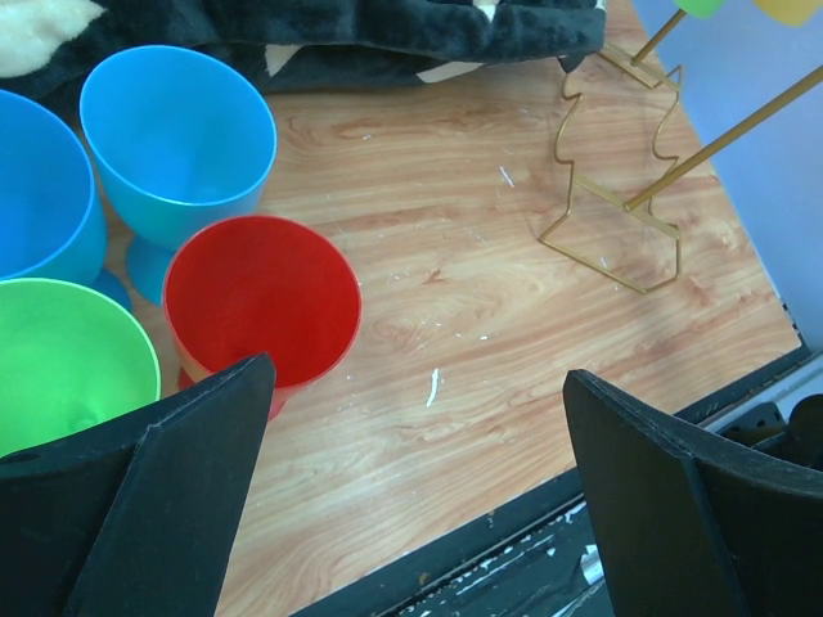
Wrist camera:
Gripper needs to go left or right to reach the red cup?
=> left
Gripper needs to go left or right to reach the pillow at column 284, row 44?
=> left
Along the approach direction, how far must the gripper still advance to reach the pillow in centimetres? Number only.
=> 26.6
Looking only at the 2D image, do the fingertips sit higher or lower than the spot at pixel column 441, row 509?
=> higher
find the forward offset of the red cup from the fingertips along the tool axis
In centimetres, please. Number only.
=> 10.2
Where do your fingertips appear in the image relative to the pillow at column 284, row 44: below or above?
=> below
